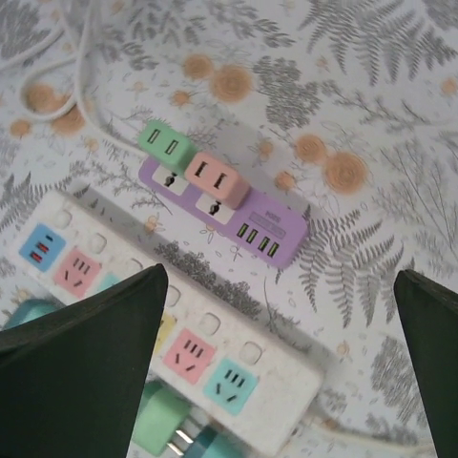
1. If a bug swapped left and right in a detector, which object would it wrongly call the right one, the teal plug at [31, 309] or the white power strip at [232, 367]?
the teal plug
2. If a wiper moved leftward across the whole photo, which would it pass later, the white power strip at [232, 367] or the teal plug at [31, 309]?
the teal plug
